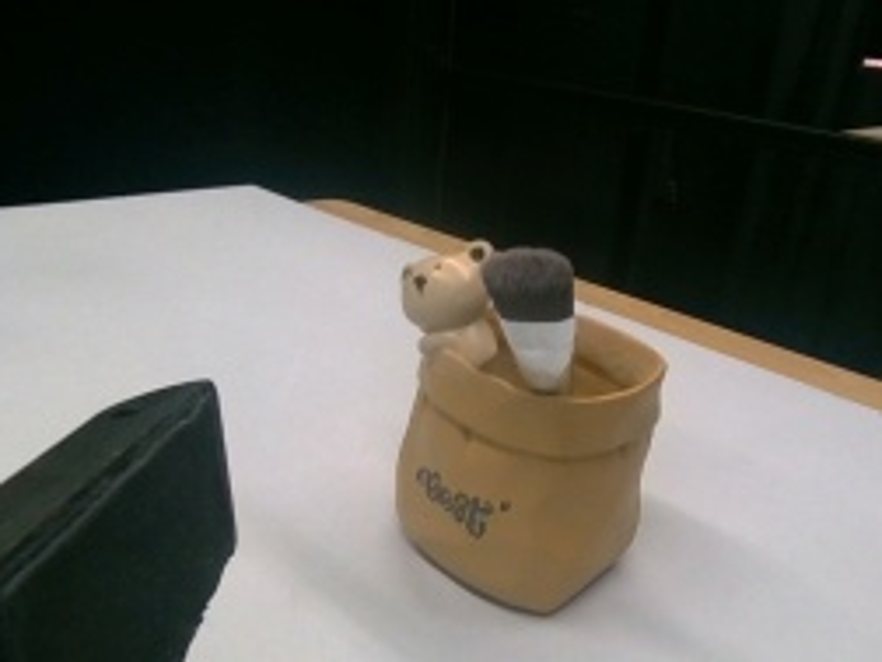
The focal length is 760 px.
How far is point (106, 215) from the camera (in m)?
0.590
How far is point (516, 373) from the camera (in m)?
0.248
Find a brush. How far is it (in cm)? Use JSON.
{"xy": [537, 316], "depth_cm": 18.4}
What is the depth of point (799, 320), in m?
1.690
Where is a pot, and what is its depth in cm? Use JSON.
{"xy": [526, 467], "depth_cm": 21.8}
